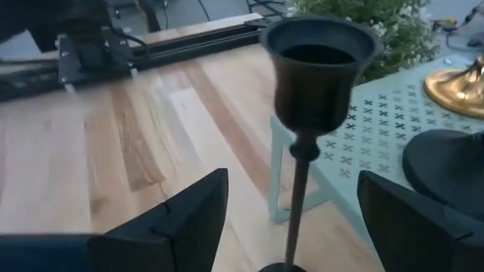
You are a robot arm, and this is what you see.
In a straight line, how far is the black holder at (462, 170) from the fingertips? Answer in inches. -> Approx. 3.8 inches.
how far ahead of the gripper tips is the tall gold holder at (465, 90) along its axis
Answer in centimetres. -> Approx. 11.0 centimetres.
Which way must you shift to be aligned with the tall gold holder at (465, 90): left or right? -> Right.
